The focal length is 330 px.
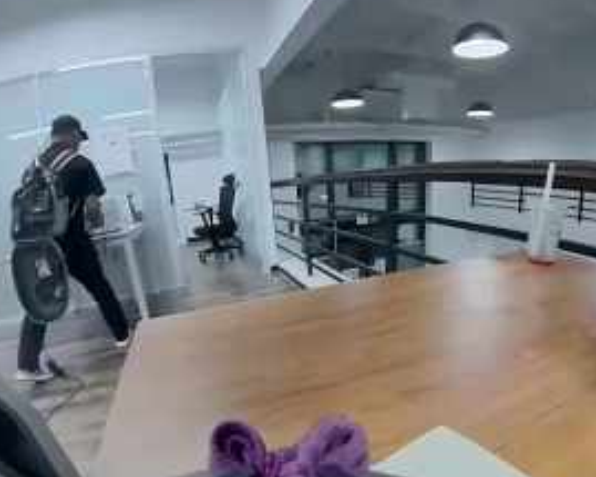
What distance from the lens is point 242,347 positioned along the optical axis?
0.42 meters

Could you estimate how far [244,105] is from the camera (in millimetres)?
3453

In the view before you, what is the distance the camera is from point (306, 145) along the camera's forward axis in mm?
5582

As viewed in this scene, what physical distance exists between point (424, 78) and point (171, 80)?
160.03 inches

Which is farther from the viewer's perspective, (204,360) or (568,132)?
(568,132)

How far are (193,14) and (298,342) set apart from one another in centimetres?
372.6

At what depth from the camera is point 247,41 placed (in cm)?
327.2

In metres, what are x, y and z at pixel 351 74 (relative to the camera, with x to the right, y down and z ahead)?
(0.850, -2.674, 5.336)

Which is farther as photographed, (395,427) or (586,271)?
(586,271)

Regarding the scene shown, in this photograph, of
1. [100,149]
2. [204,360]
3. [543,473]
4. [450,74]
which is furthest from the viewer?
[450,74]

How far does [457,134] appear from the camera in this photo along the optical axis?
608.0 centimetres

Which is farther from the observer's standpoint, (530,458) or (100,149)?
(100,149)

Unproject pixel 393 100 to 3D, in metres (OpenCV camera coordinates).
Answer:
(1.640, -2.430, 5.749)

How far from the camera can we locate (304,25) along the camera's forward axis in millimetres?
2525

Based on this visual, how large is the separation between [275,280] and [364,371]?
10.347ft

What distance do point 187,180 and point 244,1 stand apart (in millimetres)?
2437

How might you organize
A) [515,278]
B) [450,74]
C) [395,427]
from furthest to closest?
1. [450,74]
2. [515,278]
3. [395,427]

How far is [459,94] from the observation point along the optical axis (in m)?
5.69

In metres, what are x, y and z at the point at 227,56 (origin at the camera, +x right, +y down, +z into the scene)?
(-0.718, -1.916, 3.380)

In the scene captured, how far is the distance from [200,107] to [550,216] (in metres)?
4.47

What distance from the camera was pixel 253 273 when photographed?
373.4 cm

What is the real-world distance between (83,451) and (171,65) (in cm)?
359.0

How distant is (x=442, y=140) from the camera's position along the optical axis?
19.822ft
